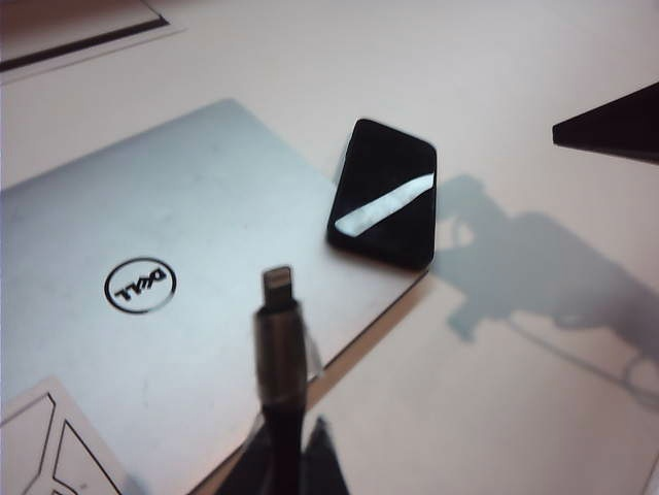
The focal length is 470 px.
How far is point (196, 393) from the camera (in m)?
0.256
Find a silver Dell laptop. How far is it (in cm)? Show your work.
Location: (138, 248)
Edges: (57, 379), (296, 155)
Span in pixels = √((296 − 57)² + (379 − 155)²) = 328 px
Physical span ≈ 22.6 cm
Depth = focal length × physical span / span in pixels = 470 × 22.6 / 328 = 32.4 cm
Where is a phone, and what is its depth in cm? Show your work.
Location: (383, 208)
Edges: (340, 181), (435, 206)
Span in pixels = √((435 − 340)² + (206 − 181)²) = 98 px
Physical span ≈ 8.0 cm
Depth = focal length × physical span / span in pixels = 470 × 8.0 / 98 = 38.4 cm
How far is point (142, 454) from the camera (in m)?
0.234
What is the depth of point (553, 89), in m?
0.562
